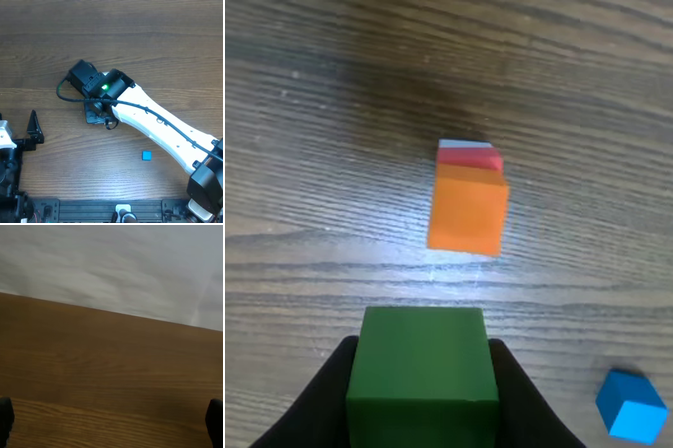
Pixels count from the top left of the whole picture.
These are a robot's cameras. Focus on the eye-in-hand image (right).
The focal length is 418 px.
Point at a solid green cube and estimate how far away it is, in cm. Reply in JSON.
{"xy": [424, 373], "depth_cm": 8.0}
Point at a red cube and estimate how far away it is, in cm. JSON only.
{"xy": [470, 160], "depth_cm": 16.4}
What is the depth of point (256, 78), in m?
0.207
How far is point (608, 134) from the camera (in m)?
0.206
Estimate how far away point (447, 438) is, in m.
0.078
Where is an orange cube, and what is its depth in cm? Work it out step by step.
Position in the image: (468, 213)
Endpoints: (432, 205), (505, 214)
Size in the image = sqrt((505 - 432)^2 + (214 - 205)^2) = 74 px
Actual size ≈ 2.5 cm
Distance from the camera = focal length * actual size / size in the image = 418 * 2.5 / 74 = 14.1 cm
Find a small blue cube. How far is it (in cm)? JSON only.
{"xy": [632, 406], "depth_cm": 22.9}
